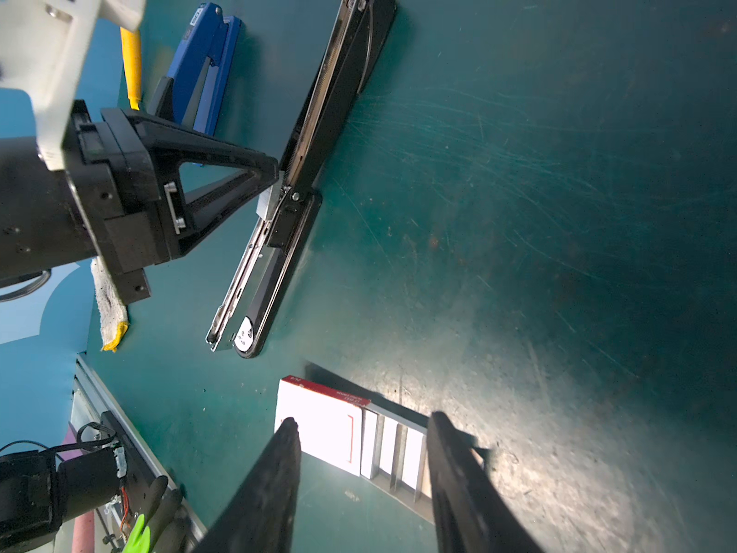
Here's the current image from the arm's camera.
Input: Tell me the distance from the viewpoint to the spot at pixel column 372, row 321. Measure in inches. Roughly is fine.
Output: 8in
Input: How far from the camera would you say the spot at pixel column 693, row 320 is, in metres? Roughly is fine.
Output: 0.12m
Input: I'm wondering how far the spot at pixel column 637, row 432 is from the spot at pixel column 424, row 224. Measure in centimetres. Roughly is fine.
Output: 13cm
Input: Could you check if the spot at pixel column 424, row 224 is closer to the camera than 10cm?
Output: no
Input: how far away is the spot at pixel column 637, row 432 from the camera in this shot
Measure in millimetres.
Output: 132mm
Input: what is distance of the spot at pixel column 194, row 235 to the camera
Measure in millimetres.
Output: 177mm
